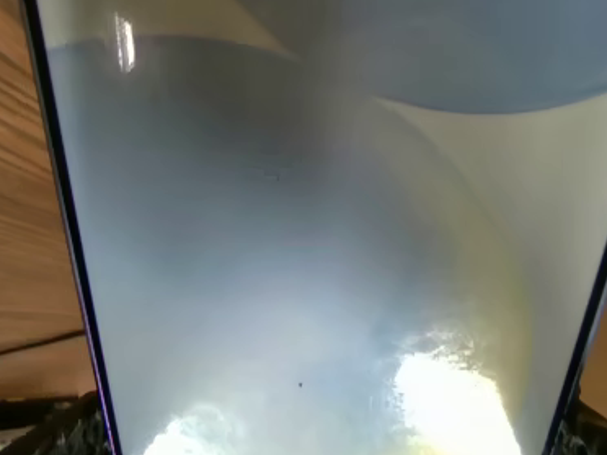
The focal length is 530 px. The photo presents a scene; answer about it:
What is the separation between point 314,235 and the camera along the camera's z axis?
0.074 metres

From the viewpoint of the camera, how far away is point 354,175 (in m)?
0.070

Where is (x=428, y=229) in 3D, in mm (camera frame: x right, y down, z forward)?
(17, 0, 72)

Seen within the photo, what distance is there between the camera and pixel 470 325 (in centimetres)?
7.7

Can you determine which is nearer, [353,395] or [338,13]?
[338,13]

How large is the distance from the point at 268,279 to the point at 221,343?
14 millimetres

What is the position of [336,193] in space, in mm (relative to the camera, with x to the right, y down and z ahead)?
(5, -5, 71)

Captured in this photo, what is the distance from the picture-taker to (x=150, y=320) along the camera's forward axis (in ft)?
0.266

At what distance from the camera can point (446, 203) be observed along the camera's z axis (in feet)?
0.229

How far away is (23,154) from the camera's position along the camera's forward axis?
0.192 m

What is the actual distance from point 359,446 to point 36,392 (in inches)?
20.41

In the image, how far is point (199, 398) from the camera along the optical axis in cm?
8.7

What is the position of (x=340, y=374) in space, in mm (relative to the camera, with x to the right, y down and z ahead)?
(6, 23, 82)

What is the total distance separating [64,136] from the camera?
0.230 feet

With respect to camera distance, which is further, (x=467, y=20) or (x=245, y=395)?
(x=245, y=395)

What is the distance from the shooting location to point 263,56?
2.53 inches

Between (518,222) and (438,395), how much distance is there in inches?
1.21

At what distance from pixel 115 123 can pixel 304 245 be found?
0.029 metres

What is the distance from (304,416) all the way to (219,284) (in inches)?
1.07
